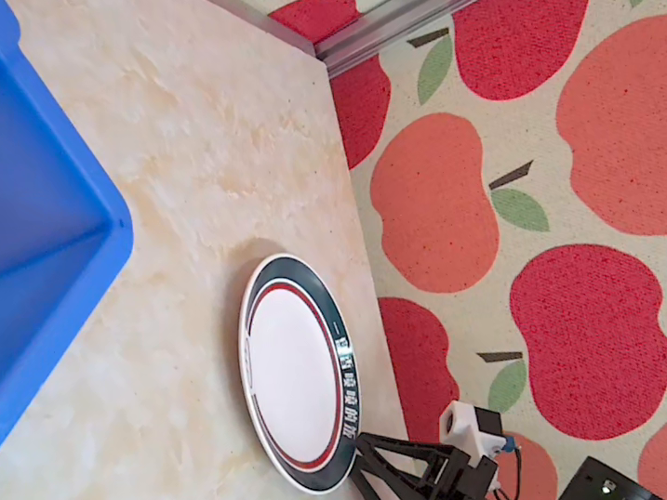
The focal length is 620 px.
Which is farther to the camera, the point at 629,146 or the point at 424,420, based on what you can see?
the point at 424,420

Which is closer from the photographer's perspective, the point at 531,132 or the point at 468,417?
the point at 468,417

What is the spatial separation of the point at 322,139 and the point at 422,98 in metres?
0.151

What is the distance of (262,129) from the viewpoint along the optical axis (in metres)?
0.575

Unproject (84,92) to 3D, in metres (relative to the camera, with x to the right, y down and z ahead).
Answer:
(-0.154, -0.089, 0.378)

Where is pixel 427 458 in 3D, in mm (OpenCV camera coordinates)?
(75, 165, 528)

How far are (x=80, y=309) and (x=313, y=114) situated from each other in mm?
501

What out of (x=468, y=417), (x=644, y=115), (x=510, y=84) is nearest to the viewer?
(x=468, y=417)

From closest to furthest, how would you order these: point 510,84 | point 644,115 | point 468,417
point 468,417 → point 644,115 → point 510,84

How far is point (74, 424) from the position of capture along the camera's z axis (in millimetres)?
299

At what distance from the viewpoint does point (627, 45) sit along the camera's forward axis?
696mm

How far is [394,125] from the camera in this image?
2.582ft

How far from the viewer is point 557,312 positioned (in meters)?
0.707

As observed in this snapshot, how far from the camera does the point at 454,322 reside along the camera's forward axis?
74.9 cm

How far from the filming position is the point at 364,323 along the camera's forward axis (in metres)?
0.665

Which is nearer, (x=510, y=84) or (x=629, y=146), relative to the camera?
(x=629, y=146)

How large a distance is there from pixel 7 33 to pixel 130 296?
18.1 centimetres

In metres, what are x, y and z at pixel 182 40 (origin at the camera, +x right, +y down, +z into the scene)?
(-0.120, -0.148, 0.496)

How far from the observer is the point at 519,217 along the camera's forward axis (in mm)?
726

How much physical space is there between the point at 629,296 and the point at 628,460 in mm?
154

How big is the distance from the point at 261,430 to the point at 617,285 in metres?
0.427

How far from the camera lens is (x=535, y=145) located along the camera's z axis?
723 mm

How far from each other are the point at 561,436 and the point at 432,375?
14.6 centimetres
